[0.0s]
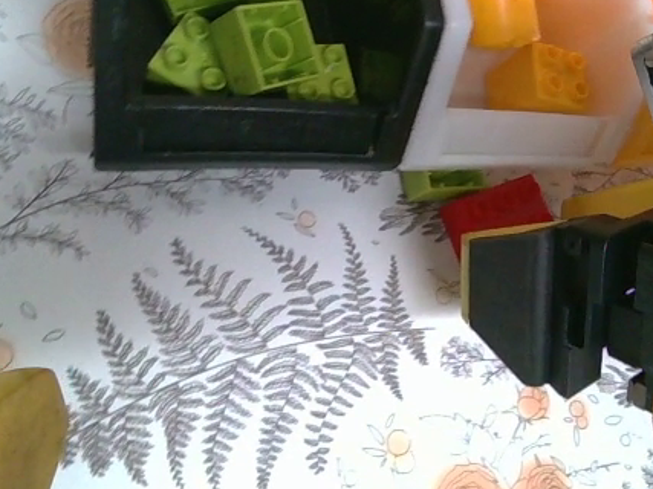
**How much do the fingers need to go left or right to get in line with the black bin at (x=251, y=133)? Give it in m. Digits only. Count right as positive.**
-0.038

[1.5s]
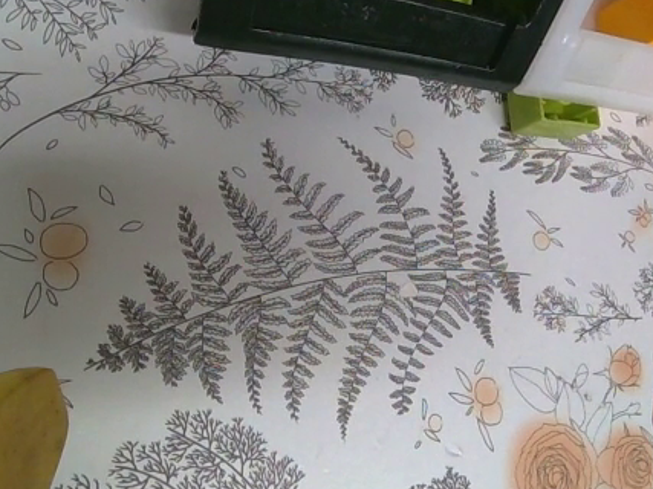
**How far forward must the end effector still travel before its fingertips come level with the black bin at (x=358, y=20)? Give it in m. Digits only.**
0.125

